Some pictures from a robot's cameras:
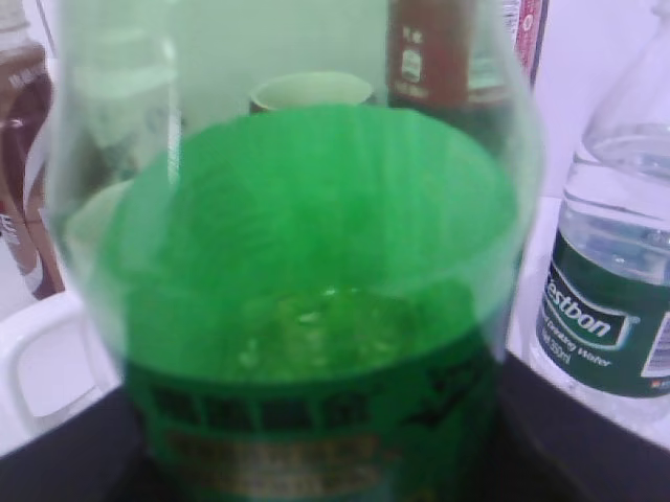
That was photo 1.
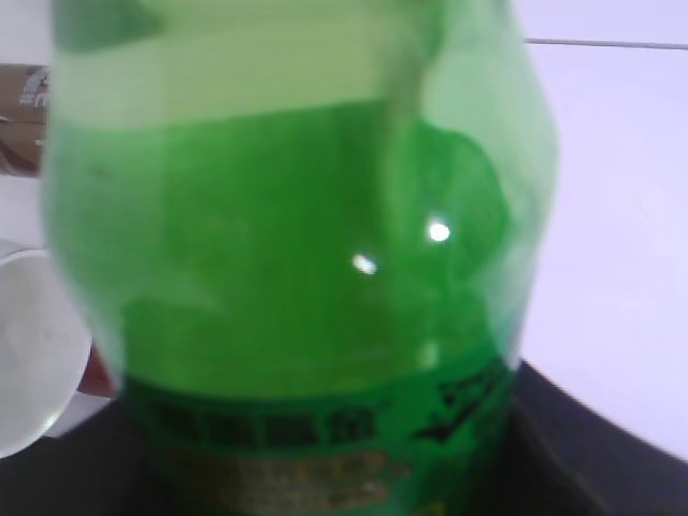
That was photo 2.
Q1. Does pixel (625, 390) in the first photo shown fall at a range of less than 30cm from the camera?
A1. Yes.

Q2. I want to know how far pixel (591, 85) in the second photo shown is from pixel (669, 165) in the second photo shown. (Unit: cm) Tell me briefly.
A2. The distance is about 6.5cm.

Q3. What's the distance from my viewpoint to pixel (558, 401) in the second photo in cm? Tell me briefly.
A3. Maybe 8.0cm.

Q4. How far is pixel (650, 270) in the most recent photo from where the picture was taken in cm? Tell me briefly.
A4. Maybe 32.2cm.

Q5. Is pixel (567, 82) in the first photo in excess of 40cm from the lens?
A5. No.

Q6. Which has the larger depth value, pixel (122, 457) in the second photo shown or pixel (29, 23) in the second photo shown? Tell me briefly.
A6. Pixel (29, 23) in the second photo shown is the farther one.

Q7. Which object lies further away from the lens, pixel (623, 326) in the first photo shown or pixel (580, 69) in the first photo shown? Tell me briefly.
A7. Looks like pixel (580, 69) in the first photo shown.

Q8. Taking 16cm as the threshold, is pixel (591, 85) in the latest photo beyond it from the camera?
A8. Yes.

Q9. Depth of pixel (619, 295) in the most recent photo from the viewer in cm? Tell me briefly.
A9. Around 32.7cm.

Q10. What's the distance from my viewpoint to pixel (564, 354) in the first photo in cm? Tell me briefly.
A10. The camera is 17.9cm from pixel (564, 354) in the first photo.

